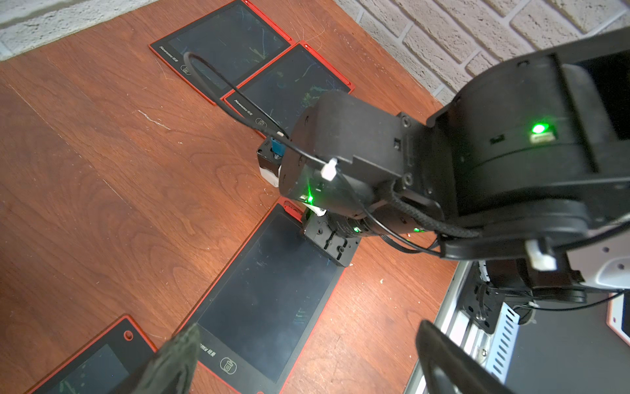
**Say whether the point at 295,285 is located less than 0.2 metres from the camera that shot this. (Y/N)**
N.

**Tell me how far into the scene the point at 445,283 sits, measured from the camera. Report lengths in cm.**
About 37.2 centimetres.

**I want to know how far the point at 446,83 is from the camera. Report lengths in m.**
About 0.517 metres.

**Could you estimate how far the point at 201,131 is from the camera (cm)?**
About 34.0 centimetres.

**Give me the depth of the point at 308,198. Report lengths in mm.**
About 154 millimetres.

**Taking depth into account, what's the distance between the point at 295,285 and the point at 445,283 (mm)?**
About 257 millimetres.

